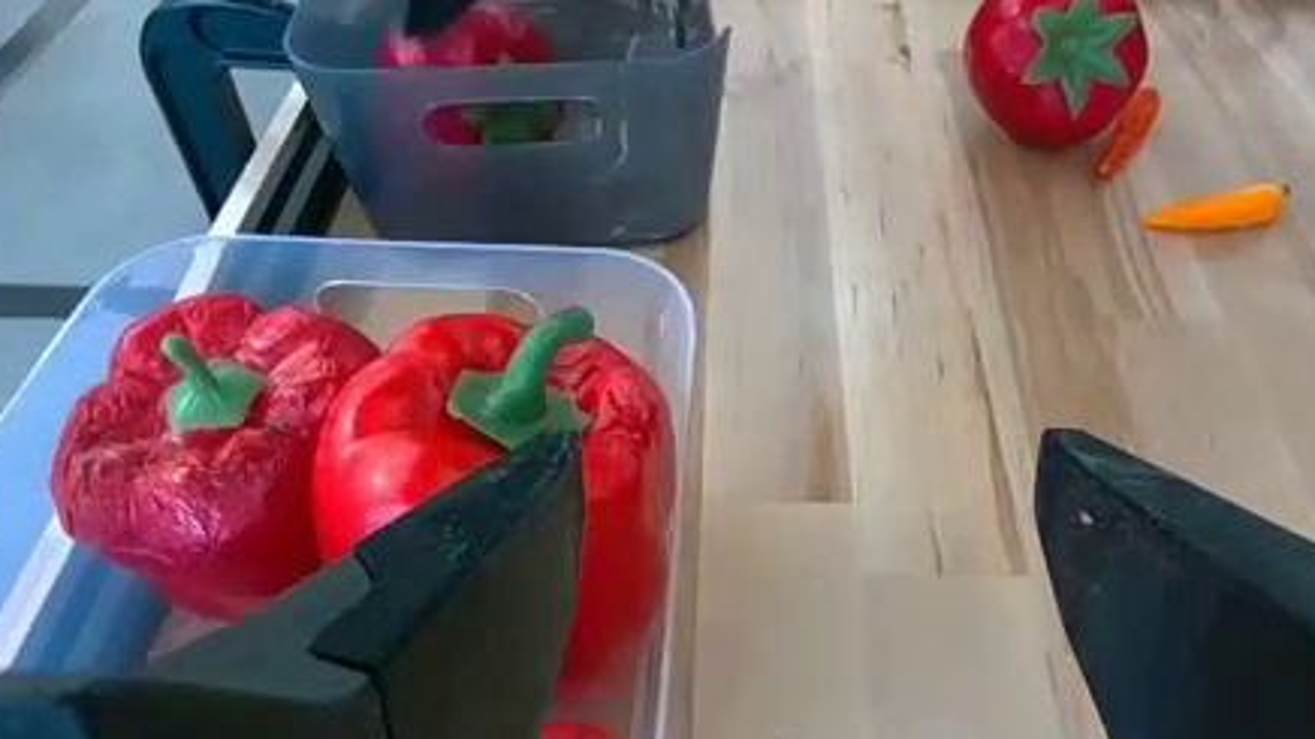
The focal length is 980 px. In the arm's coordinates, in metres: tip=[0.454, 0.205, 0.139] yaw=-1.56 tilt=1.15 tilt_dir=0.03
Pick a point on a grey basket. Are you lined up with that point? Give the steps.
Grey basket: at (601, 185)
Spot straight below the gripper: below the image
Gap right in the image ≈ -0.059 m
Gap up in the image ≈ 0.195 m
Image right, in the arm's axes = (cos(yaw), sin(yaw)) = (cos(-1.56), sin(-1.56)) = (0.011, -1.000)
Image up, in the arm's axes = (-sin(yaw), cos(yaw)) = (1.000, 0.011)
Move = gap right × image right + gap up × image up = -0.059 × (0.011, -1.000) + 0.195 × (1.000, 0.011) = (0.194, 0.061) m
Goal = tip + move = (0.454, 0.205) + (0.194, 0.061) = (0.648, 0.266) m
Length of the move = √(0.194² + 0.061²) = 0.203 m
Lined up (within 0.02 m)? 0.203 ≥ 0.02, so no
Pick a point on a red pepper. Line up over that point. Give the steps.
Red pepper: at (179, 478)
Spot straight below the gripper: below the image
Gap right in the image ≈ -0.125 m
Gap up in the image ≈ 0.051 m
Image right, in the arm's axes = (cos(yaw), sin(yaw)) = (cos(-1.56), sin(-1.56)) = (0.011, -1.000)
Image up, in the arm's axes = (-sin(yaw), cos(yaw)) = (1.000, 0.011)
Move = gap right × image right + gap up × image up = -0.125 × (0.011, -1.000) + 0.051 × (1.000, 0.011) = (0.050, 0.126) m
Goal = tip + move = (0.454, 0.205) + (0.050, 0.126) = (0.504, 0.331) m
Length of the move = √(0.050² + 0.126²) = 0.136 m
Lined up to begin with (within 0.02 m)? 0.136 ≥ 0.02, so no
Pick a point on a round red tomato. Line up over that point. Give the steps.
Round red tomato: at (1060, 43)
Spot straight below the gripper: below the image
Gap right in the image ≈ 0.103 m
Gap up in the image ≈ 0.256 m
Image right, in the arm's axes = (cos(yaw), sin(yaw)) = (cos(-1.56), sin(-1.56)) = (0.011, -1.000)
Image up, in the arm's axes = (-sin(yaw), cos(yaw)) = (1.000, 0.011)
Move = gap right × image right + gap up × image up = 0.103 × (0.011, -1.000) + 0.256 × (1.000, 0.011) = (0.257, -0.100) m
Goal = tip + move = (0.454, 0.205) + (0.257, -0.100) = (0.711, 0.105) m
Length of the move = √(0.257² + (-0.100)²) = 0.276 m
Lined up to begin with (within 0.02 m)? 0.276 ≥ 0.02, so no
